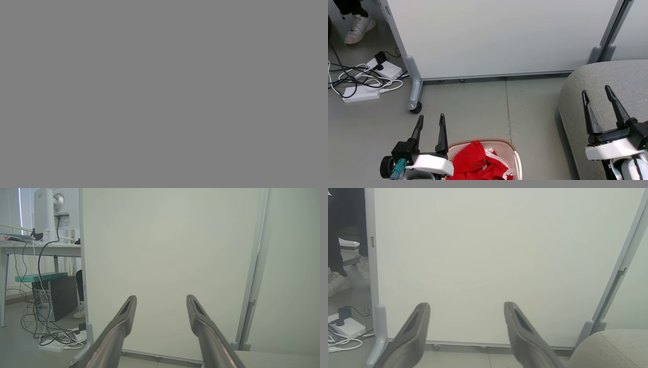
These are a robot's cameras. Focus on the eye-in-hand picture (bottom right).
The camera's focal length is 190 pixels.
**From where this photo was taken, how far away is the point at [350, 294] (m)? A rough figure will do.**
Estimated at 1.21 m.

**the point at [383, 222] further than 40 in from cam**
no

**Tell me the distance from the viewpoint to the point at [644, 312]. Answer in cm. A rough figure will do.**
I'd estimate 100 cm.

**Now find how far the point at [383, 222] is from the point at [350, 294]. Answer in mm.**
It's about 930 mm.

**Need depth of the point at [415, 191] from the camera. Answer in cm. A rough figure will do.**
57 cm.

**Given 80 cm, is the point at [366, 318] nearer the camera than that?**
no

